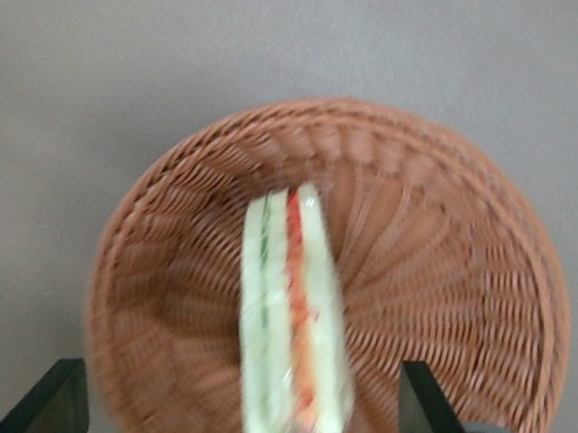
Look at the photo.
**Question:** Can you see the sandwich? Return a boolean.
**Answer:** True

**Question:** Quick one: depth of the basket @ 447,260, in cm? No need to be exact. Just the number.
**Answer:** 35

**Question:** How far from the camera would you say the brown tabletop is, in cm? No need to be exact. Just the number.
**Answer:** Not in frame

